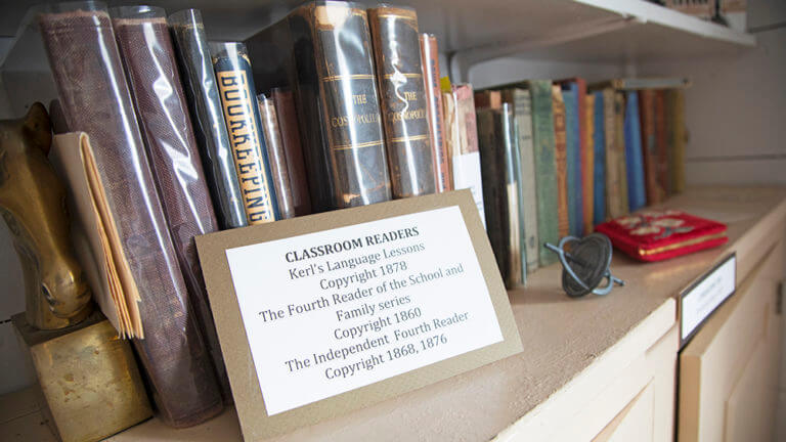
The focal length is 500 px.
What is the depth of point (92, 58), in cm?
27.0
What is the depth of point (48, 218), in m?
0.291
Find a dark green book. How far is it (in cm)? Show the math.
Pixel: (543, 168)
Edges: (539, 80), (548, 264)
Span in the image = sqrt((548 - 539)^2 + (264 - 80)^2) = 184 px
Physical span: about 18.3 cm
Distance from the camera = focal length * physical span / span in the image = 500 * 18.3 / 184 = 49.7 cm
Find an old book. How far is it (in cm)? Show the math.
Pixel: (170, 153)
Edges: (136, 6), (228, 399)
Span in the image = sqrt((228 - 136)^2 + (399 - 6)^2) = 404 px
Physical span: about 23.7 cm
Distance from the camera = focal length * physical span / span in the image = 500 * 23.7 / 404 = 29.3 cm
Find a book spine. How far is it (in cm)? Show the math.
Pixel: (131, 210)
Edges: (73, 4), (199, 422)
Span in the image = sqrt((199 - 73)^2 + (422 - 4)^2) = 437 px
Physical span: about 24.8 cm
Distance from the camera = focal length * physical span / span in the image = 500 * 24.8 / 437 = 28.4 cm
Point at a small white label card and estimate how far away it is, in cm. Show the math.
Pixel: (706, 296)
Edges: (680, 339), (736, 256)
Span in the image = sqrt((736 - 680)^2 + (339 - 256)^2) = 100 px
Physical span: about 9.1 cm
Distance from the camera = focal length * physical span / span in the image = 500 * 9.1 / 100 = 45.5 cm
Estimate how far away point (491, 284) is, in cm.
35.3
